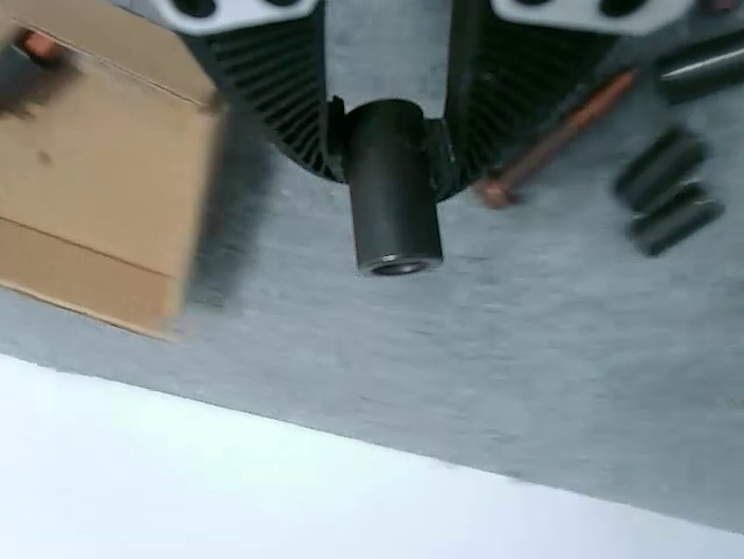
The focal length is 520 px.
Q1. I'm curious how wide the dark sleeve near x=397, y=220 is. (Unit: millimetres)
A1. Approximately 17 mm.

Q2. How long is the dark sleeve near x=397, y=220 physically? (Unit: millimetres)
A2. Approximately 38 mm.

